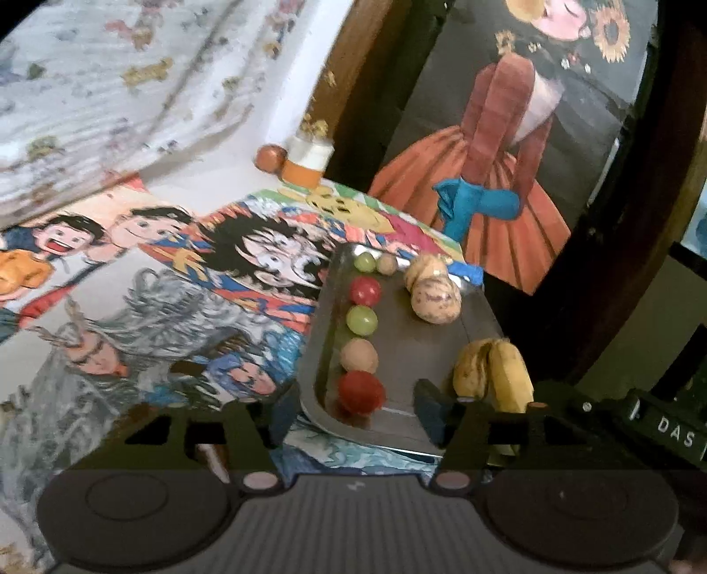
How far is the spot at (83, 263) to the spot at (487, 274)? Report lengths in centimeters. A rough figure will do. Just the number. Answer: 97
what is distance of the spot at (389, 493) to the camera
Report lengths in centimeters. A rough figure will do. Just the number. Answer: 6
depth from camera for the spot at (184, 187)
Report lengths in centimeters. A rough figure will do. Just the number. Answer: 40
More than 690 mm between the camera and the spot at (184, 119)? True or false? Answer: False
